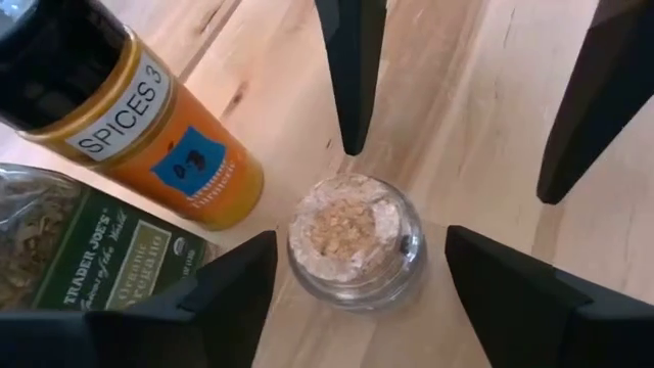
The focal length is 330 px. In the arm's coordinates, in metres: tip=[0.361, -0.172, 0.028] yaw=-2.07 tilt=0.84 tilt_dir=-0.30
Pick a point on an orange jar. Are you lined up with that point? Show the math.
Orange jar: pixel (153, 122)
Where the gripper would land if lowered straight down: (360, 245)
Gap right in the image ≈ -0.063 m
Gap up in the image ≈ 0.035 m
Image right, in the arm's axes = (cos(yaw), sin(yaw)) = (cos(-2.07), sin(-2.07)) = (-0.479, -0.878)
Image up, in the arm's axes = (-sin(yaw), cos(yaw)) = (0.878, -0.479)
Move = gap right * image right + gap up * image up = -0.063 * (-0.479, -0.878) + 0.035 * (0.878, -0.479) = (0.061, 0.039) m
Target = tip + move = (0.361, -0.172) + (0.061, 0.039) = (0.422, -0.133) m
Distance to move = sqrt(0.061^2 + 0.039^2) = 0.072 m
Lined up (within 0.02 m)? 0.072 >= 0.02, so no
